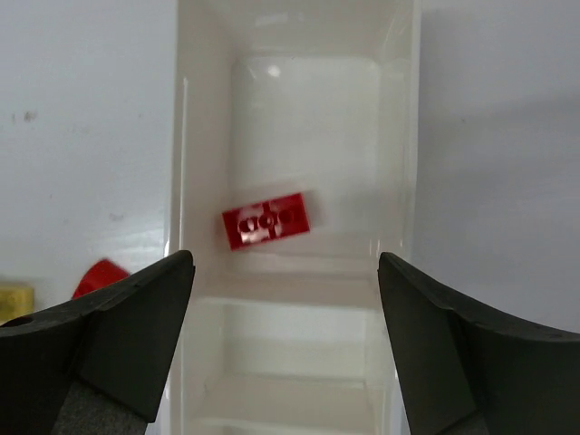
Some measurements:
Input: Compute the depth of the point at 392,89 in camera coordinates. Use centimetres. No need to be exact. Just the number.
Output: 25
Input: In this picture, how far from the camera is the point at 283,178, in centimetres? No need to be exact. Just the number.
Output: 29
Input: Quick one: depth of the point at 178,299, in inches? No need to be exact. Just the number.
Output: 5
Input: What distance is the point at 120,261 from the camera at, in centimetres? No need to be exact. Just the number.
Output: 31
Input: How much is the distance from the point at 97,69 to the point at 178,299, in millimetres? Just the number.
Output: 266
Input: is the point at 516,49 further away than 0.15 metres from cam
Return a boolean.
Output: true
